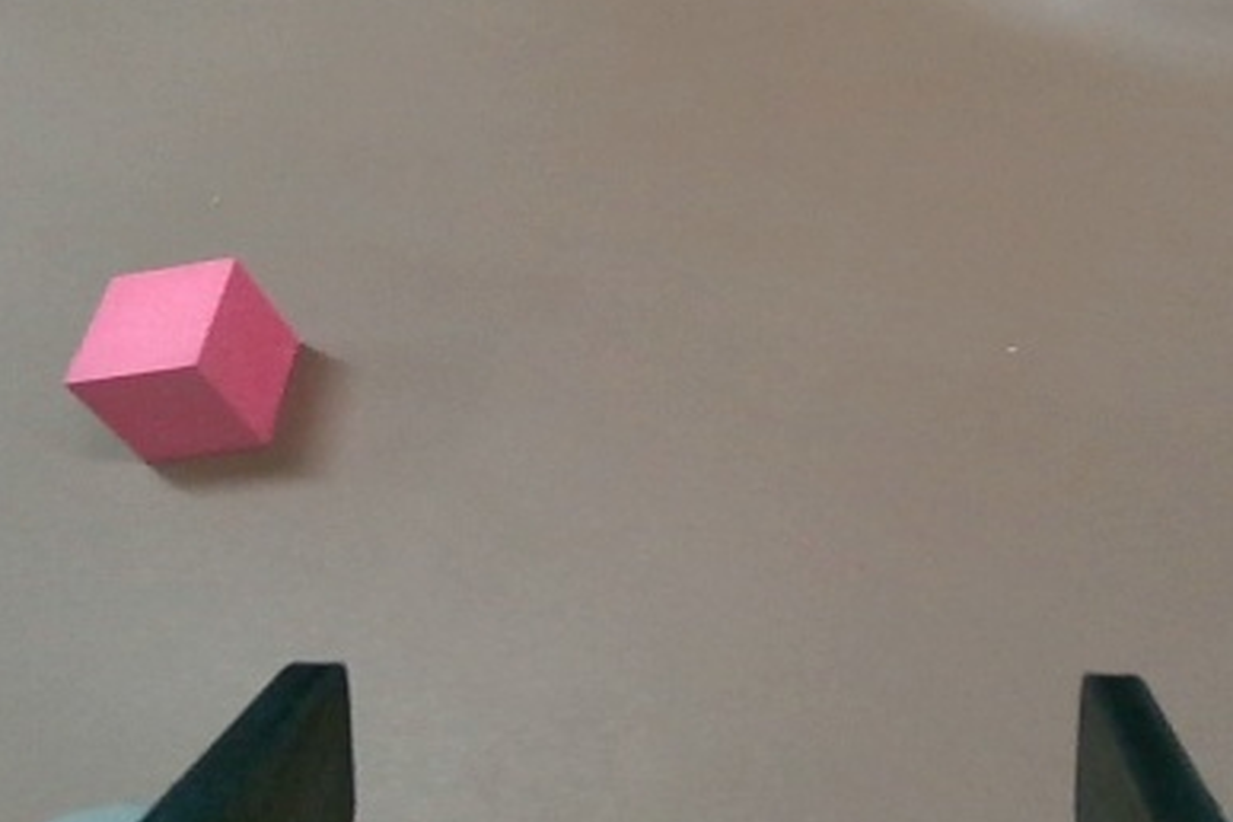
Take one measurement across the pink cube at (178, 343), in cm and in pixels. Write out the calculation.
True size ≈ 8.0 cm
Edge pixels: (166, 268), (197, 453)
Size in pixels = √((197 - 166)² + (453 - 268)²) = 188 px
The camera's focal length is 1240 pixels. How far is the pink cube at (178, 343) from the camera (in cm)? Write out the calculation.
Distance from the camera = focal length · true size / size in pixels = 1240 · 8.0 / 188 = 52.8 cm
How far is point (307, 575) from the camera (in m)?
0.482
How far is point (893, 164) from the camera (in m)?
0.570
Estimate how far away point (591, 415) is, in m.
0.509
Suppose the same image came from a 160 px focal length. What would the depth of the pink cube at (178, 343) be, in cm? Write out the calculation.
Distance from the camera = focal length · true size / size in pixels = 160 · 8.0 / 188 = 6.8 cm
